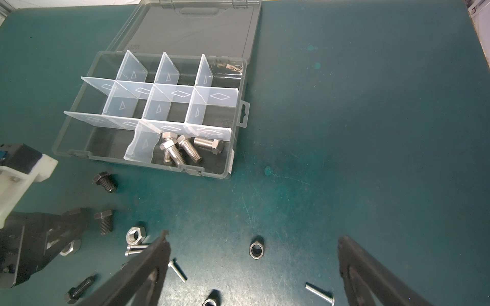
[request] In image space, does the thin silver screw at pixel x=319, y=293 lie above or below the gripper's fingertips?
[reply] Below
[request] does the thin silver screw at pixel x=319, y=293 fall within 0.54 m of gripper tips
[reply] Yes
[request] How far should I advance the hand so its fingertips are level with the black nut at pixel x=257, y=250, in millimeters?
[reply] 104
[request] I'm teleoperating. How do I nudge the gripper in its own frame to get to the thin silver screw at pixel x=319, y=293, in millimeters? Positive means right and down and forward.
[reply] 94, 184, 62
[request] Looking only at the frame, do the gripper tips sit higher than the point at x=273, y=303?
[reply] Yes
